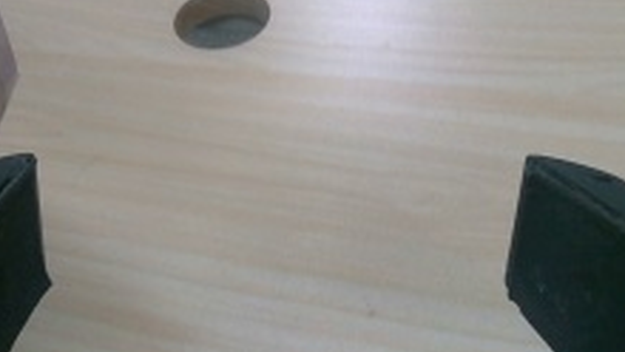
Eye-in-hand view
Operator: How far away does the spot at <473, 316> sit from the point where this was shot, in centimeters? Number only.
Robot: 21.3
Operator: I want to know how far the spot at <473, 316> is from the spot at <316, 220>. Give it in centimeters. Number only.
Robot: 6.2
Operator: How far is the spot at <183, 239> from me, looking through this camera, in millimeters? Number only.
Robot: 231
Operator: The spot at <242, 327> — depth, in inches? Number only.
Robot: 8.3
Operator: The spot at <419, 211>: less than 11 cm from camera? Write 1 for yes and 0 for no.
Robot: 0
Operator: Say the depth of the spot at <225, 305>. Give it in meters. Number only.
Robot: 0.215
